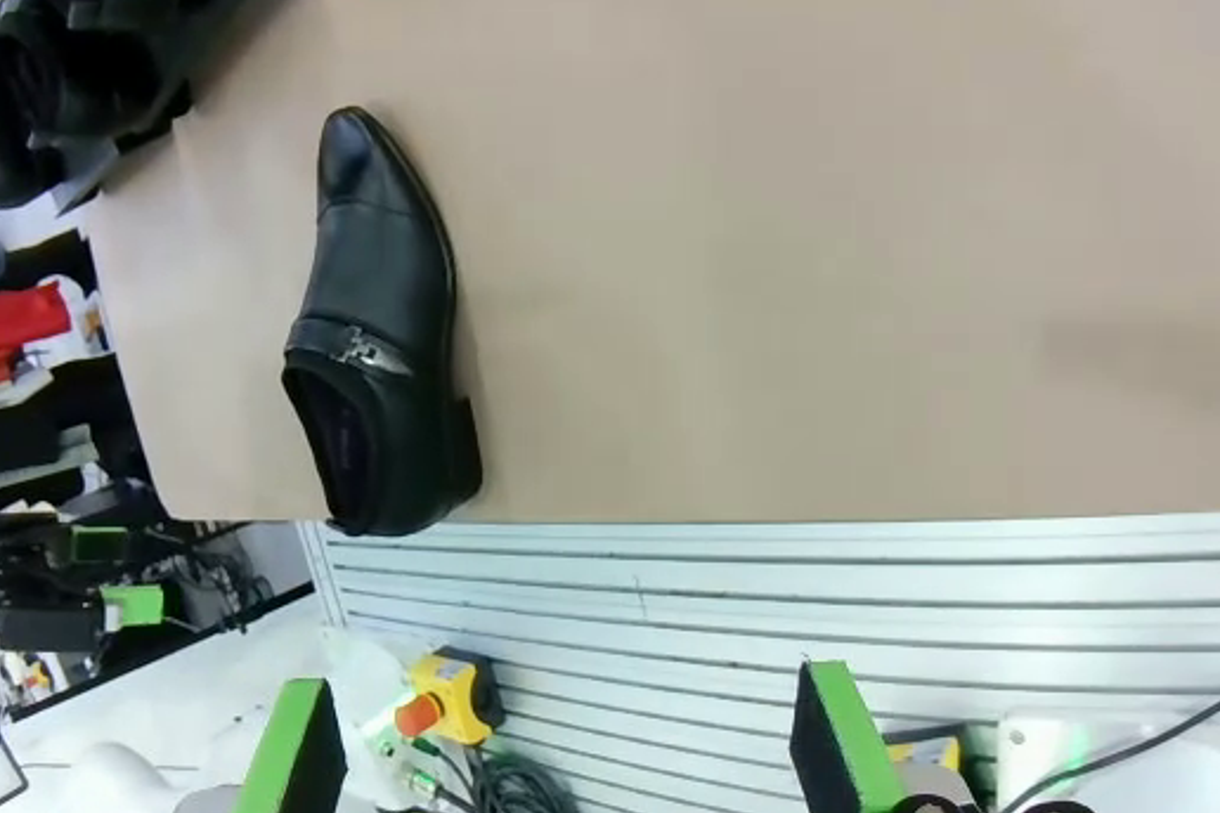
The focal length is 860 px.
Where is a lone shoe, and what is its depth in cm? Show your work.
Pixel: (377, 369)
Endpoints: (340, 110), (397, 534)
Size in pixels = √((397 − 340)² + (534 − 110)²) = 428 px
True size ≈ 27.0 cm
Depth = focal length × true size / size in pixels = 860 × 27.0 / 428 = 54.3 cm
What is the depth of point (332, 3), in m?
0.53
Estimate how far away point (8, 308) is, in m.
1.79
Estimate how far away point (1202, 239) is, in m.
0.26
